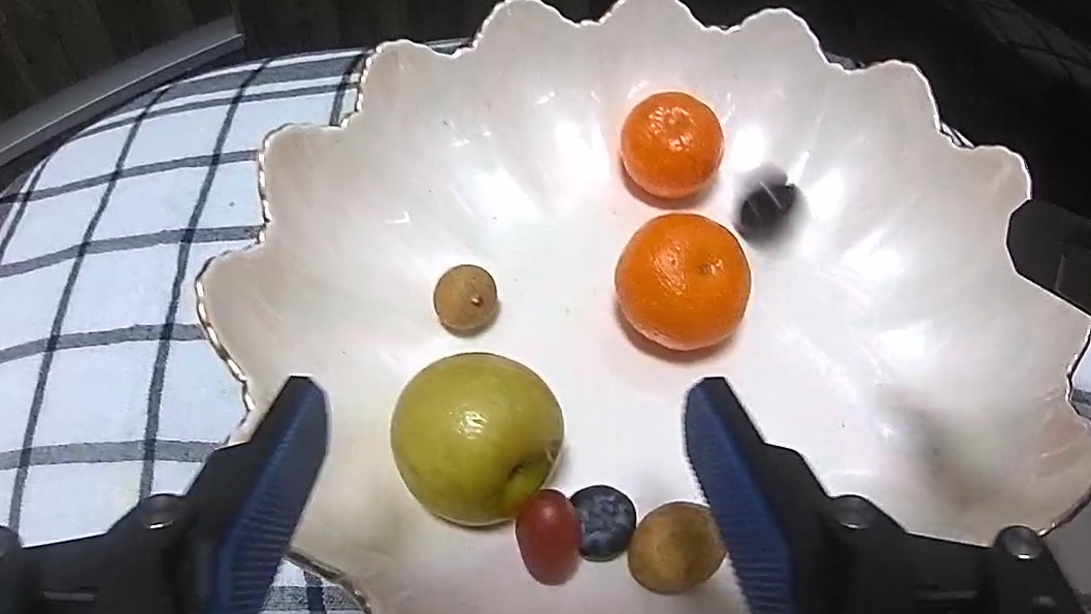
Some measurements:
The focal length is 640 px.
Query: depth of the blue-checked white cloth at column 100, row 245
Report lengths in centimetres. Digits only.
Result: 26.0
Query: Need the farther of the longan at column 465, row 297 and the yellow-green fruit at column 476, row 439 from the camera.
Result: longan
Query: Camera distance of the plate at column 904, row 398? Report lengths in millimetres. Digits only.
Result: 188
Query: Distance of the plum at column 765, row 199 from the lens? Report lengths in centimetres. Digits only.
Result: 25.4
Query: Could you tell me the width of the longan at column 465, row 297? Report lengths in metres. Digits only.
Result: 0.023
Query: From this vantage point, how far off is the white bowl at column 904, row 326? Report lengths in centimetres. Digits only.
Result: 20.7
